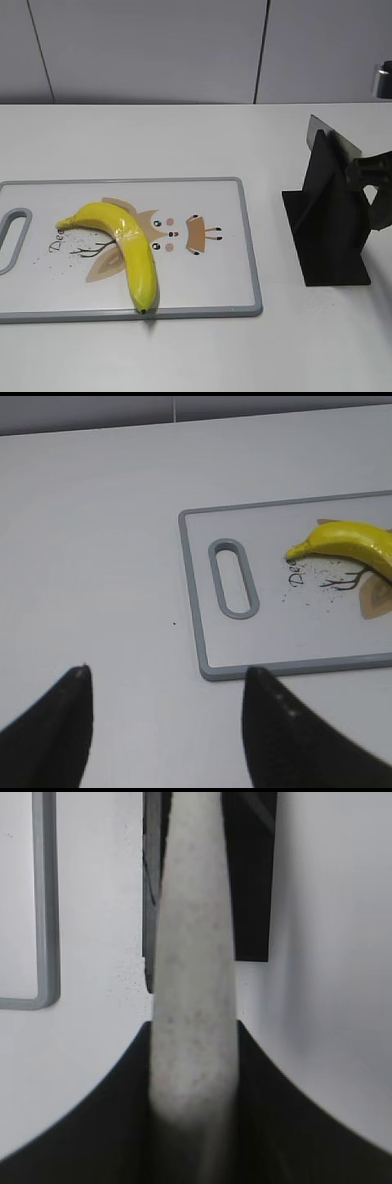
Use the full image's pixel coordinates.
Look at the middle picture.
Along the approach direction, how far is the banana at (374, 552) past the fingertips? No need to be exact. 30 centimetres
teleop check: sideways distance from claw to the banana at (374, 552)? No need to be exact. 21 centimetres to the right
